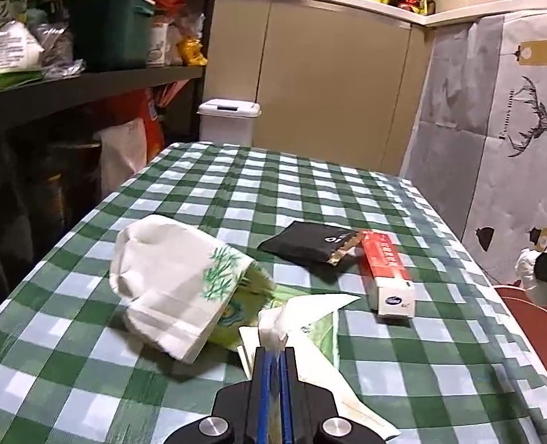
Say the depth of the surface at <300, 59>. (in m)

Roughly 1.257 meters

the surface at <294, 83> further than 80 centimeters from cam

Yes

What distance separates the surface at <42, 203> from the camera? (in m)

Roughly 0.585 meters

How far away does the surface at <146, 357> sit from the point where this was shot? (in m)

Roughly 0.204 meters

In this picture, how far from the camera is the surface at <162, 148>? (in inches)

Roughly 41.0 inches

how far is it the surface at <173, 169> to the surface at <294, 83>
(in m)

Roughly 0.906 meters

